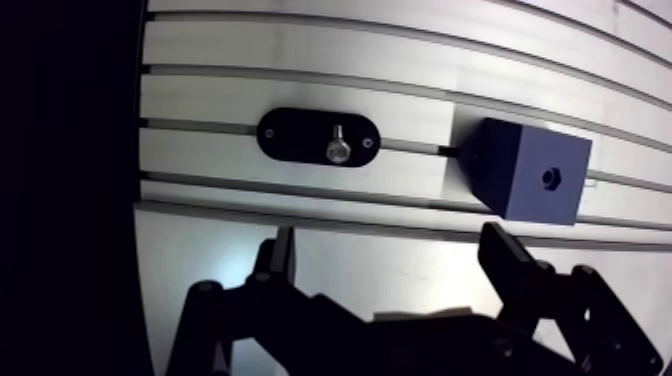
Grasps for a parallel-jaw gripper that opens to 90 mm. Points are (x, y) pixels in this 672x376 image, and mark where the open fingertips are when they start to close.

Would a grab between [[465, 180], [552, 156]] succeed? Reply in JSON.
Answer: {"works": false, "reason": "finger_hits_object"}

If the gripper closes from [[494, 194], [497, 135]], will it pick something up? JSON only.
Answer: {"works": false, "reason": "too_narrow"}

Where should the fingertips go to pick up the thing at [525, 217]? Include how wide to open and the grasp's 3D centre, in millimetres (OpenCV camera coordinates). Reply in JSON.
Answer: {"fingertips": [[498, 217], [522, 116]], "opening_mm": 88, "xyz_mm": [158, -20, 291]}

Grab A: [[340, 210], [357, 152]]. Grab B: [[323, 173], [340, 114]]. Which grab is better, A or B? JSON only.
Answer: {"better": "B", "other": "finger_hits_object"}

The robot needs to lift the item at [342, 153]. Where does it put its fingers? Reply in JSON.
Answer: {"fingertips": [[313, 153], [359, 139]]}

